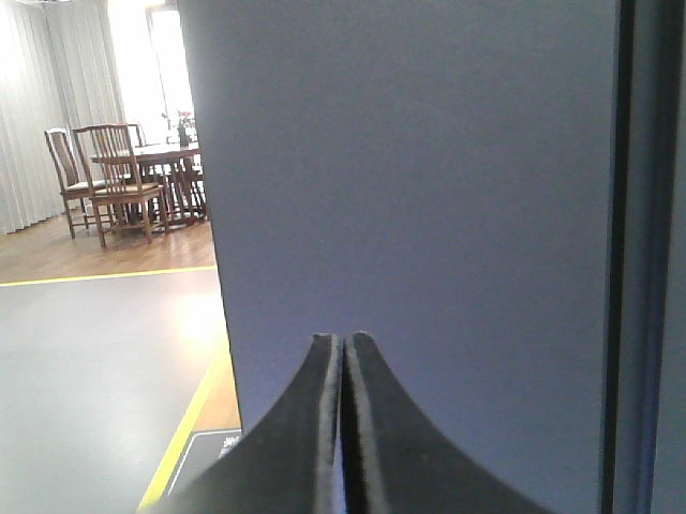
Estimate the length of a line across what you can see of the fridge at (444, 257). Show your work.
Real size ≈ 37.5 cm
Opposite edges: (218, 257), (605, 257)
Size in pixels = 605 − 218 = 387 px
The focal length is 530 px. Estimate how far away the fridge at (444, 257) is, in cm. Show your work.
Depth = focal length × real size / size in pixels = 530 × 37.5 / 387 = 51.4 cm
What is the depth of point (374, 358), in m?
0.101
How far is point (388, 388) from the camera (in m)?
0.092
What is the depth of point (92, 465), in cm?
168.0
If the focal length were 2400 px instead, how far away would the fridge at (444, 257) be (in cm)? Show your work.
Depth = focal length × real size / size in pixels = 2400 × 37.5 / 387 = 232.6 cm
